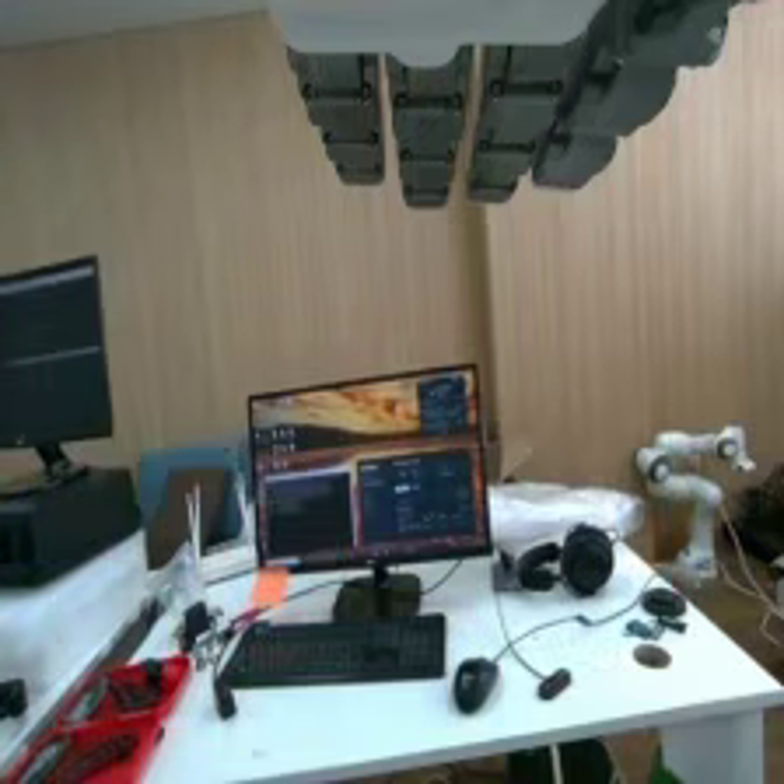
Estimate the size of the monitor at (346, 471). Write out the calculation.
Real size ≈ 51.9 cm
Edges: (257, 479), (480, 461)
Size in the image = √((480 − 257)² + (479 − 461)²) = 224 px
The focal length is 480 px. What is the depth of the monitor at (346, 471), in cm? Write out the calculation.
Distance from the camera = focal length × real size / size in the image = 480 × 51.9 / 224 = 111.2 cm
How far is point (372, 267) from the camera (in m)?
2.732
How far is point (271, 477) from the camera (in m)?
1.125
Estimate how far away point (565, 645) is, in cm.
89.5
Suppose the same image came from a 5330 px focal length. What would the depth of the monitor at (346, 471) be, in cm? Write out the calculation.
Distance from the camera = focal length × real size / size in the image = 5330 × 51.9 / 224 = 1234.9 cm
